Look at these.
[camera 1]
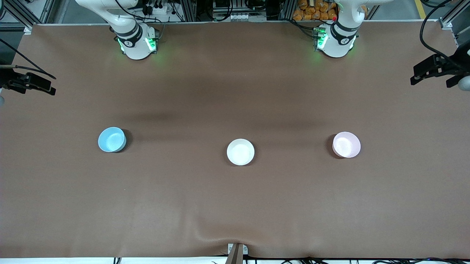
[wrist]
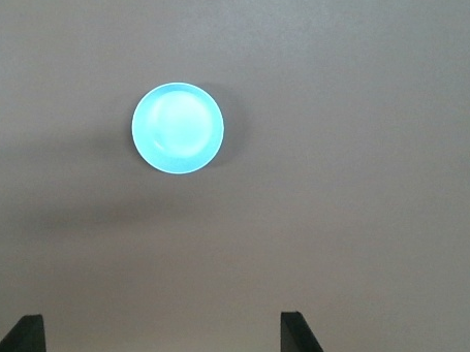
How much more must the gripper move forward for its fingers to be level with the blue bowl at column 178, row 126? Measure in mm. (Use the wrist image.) 418
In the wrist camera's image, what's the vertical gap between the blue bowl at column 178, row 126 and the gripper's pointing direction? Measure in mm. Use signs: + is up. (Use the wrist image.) +80
